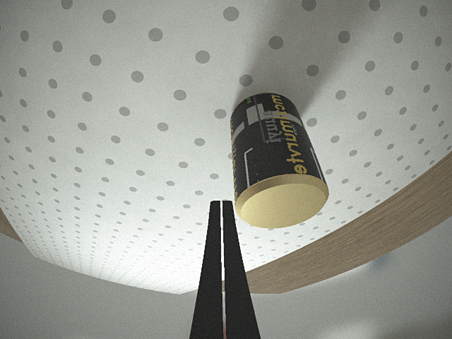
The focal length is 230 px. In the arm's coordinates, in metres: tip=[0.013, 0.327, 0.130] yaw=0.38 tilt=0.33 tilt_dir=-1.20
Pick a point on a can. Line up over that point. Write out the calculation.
Can: at (274, 164)
Spot straight below the gripper: (220, 78)
Offset right in the picture ≈ 0.036 m
Offset up in the picture ≈ -0.013 m
Picture right, in the arm's axes = (cos(yaw), sin(yaw)) = (cos(0.38), sin(0.38)) = (0.929, 0.371)
Picture up, in the arm's axes = (-sin(yaw), cos(yaw)) = (-0.371, 0.929)
Move = offset right × picture right + offset up × picture up = 0.036 × (0.929, 0.371) + (-0.013) × (-0.371, 0.929) = (0.038, 0.001) m
New position = tip + move = (0.013, 0.327) + (0.038, 0.001) = (0.051, 0.328) m
Length of the move = √(0.038² + 0.001²) = 0.038 m
Lined up before the move (within 0.02 m)? 0.038 ≥ 0.02, so no
